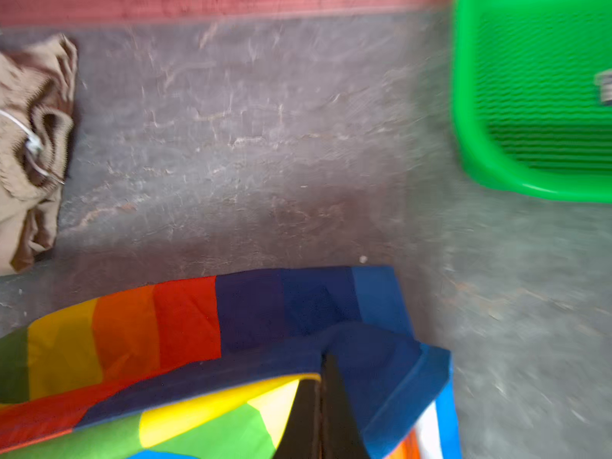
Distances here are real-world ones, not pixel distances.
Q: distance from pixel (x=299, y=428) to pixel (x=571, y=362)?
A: 11.0 inches
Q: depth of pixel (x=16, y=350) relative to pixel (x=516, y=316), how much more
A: 1.9 inches more distance.
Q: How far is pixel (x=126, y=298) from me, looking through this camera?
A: 11.0 inches.
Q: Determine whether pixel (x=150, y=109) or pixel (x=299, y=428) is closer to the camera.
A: pixel (x=299, y=428)
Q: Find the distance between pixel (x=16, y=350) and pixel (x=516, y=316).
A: 19.2 inches
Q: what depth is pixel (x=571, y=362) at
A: I'd say 8.4 inches.
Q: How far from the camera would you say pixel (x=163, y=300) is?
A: Estimated at 10.7 inches.
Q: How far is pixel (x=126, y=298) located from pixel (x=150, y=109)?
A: I get 9.0 inches.
